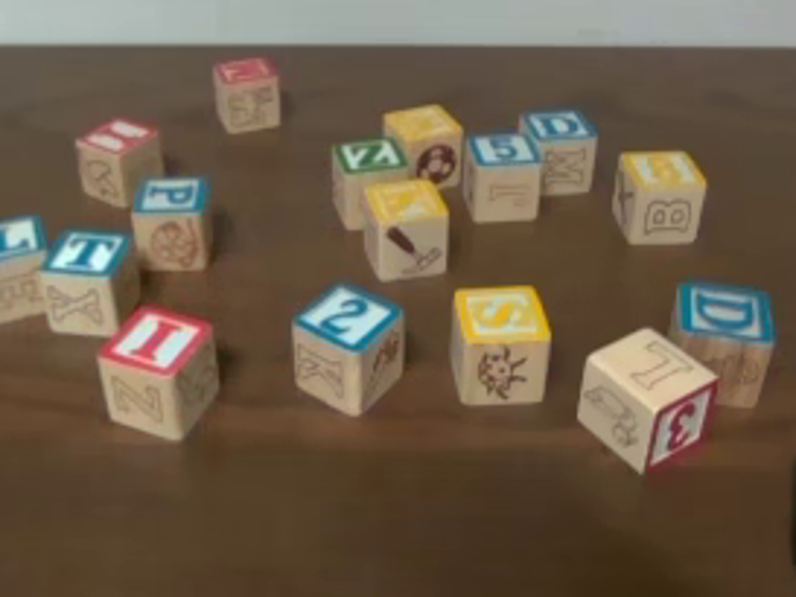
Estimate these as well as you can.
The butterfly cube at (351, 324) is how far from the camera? about 32.9 cm
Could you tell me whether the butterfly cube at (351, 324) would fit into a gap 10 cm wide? yep
